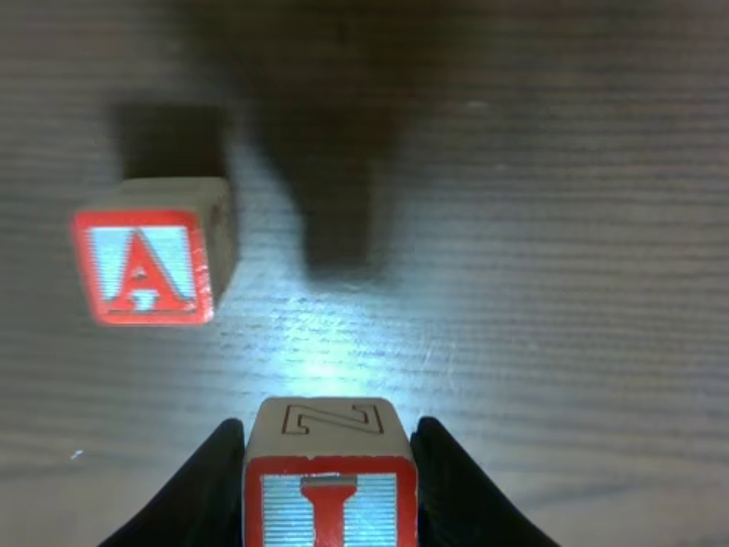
what depth is the spot at pixel 653,471 at
(in m) Tell me briefly.
0.180 meters, roughly.
How far is the spot at pixel 152,114 from me, looking through this camera (m)? Tell me briefly.
0.124 meters.
which is deeper the spot at pixel 155,110 or the spot at pixel 357,284
Tell me briefly.
That's the spot at pixel 357,284.
what is distance of the spot at pixel 508,183 to the camera
(in m) Tell me briefly.
It's about 0.136 meters away.
Depth reading at the spot at pixel 585,237 (m)? Tell me briefly.
Approximately 0.143 meters.
What distance separates the spot at pixel 155,110 from the spot at pixel 585,237 (m)? Tell me briefly.
roughly 0.122 meters
Estimate the distance that separates the spot at pixel 148,517 and the spot at pixel 357,284. (in m) Tell me briefly.
That's roughly 0.094 meters.
